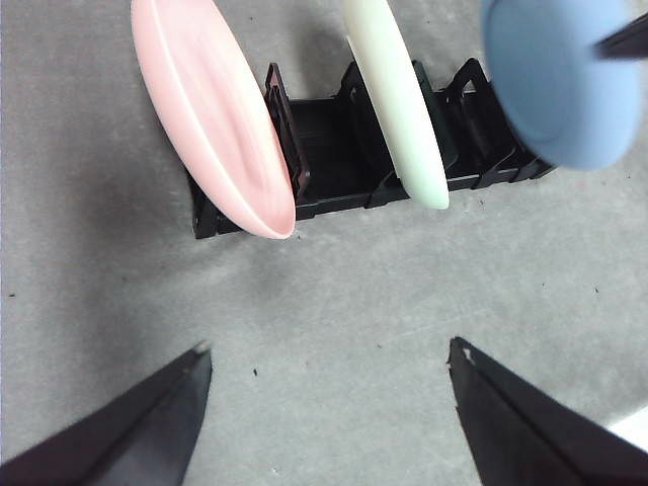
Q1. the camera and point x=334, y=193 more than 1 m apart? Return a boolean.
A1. False

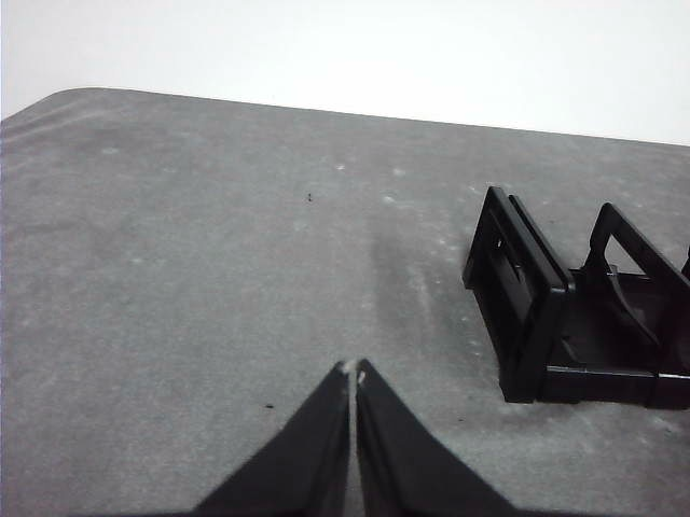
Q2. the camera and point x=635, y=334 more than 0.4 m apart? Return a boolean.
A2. False

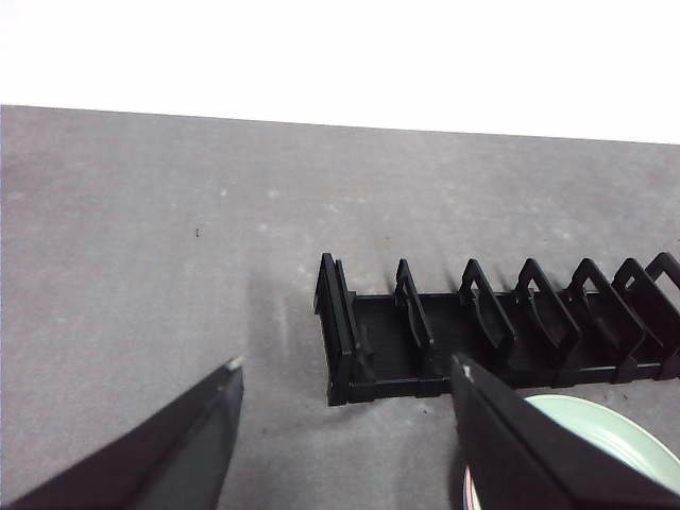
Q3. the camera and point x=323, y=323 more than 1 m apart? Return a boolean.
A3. False

